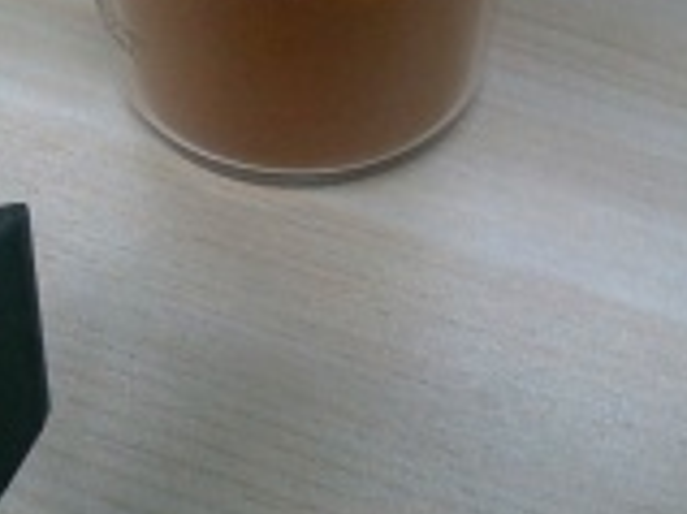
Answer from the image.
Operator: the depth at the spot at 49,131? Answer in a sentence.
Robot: The depth of the spot at 49,131 is 0.180 m.
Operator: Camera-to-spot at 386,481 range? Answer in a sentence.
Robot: Along the camera's viewing axis, the spot at 386,481 is 0.146 m out.
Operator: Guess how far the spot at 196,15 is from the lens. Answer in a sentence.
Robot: The range from the camera to the spot at 196,15 is 0.143 m.
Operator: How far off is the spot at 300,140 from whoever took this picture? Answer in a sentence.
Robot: The scene depth at the spot at 300,140 is 0.164 m.
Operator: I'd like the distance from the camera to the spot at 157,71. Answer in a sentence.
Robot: Looking through the camera, the spot at 157,71 is about 0.161 m away.
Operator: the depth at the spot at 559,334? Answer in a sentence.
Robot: Measured from the camera, the spot at 559,334 is 0.160 m away.
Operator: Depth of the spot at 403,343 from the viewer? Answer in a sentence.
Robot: The camera is separated from the spot at 403,343 by 0.159 m.
